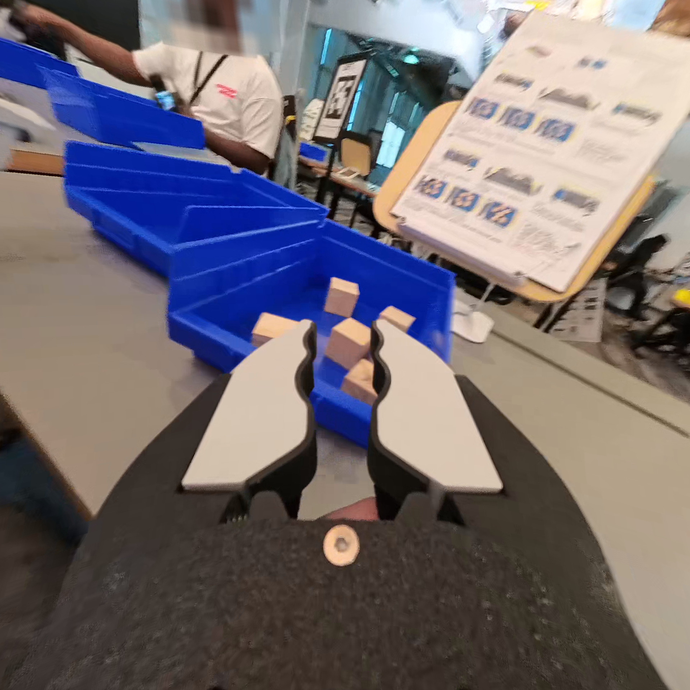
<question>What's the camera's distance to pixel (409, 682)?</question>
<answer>Roughly 3.6 centimetres.</answer>
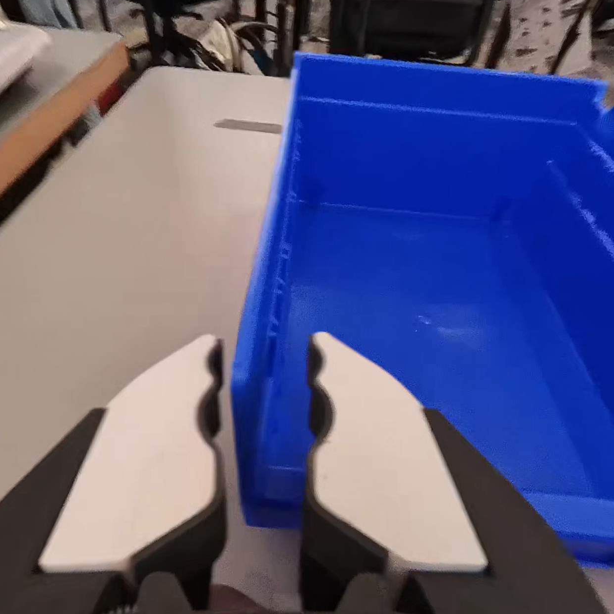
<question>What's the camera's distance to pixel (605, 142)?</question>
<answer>Roughly 29.0 centimetres.</answer>
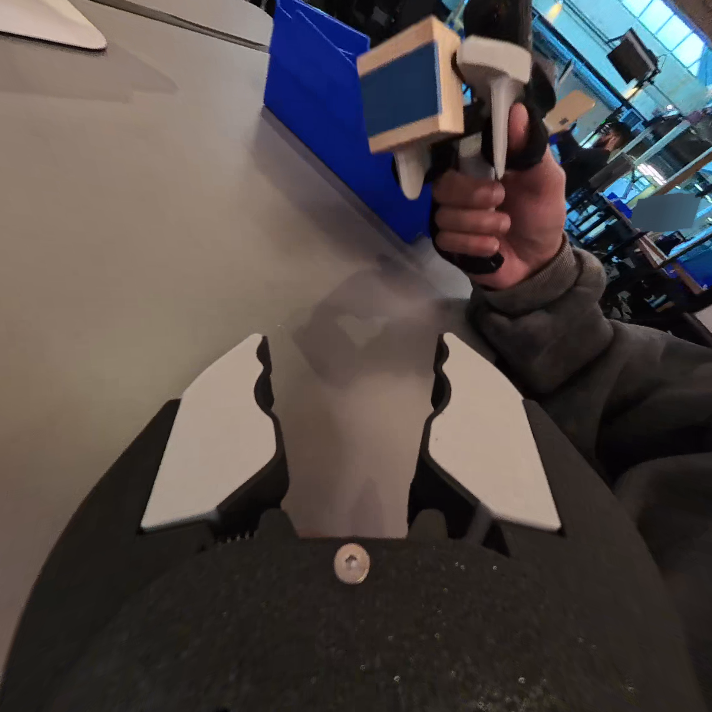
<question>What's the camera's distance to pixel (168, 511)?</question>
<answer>Roughly 6.0 centimetres.</answer>
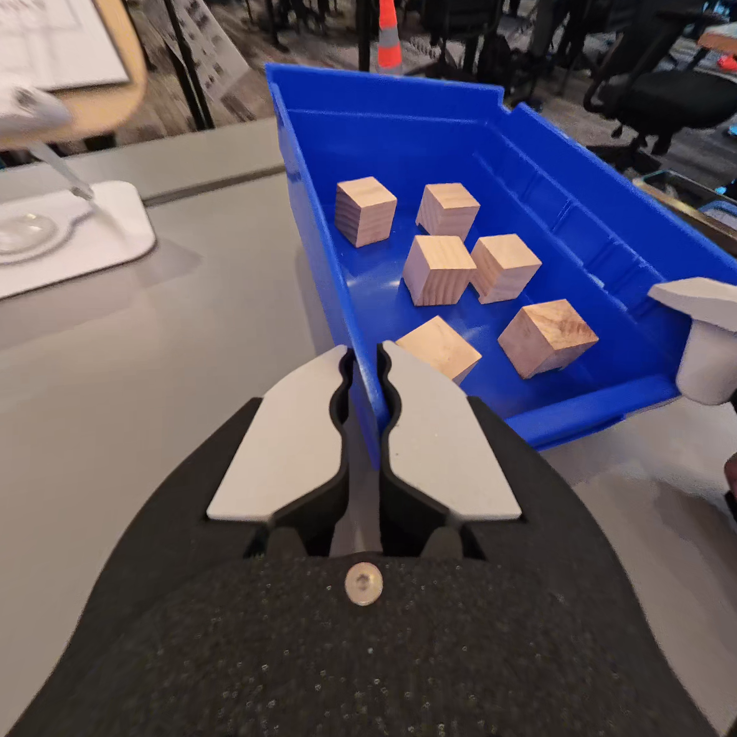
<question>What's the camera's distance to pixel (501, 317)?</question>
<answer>Roughly 25.9 centimetres.</answer>
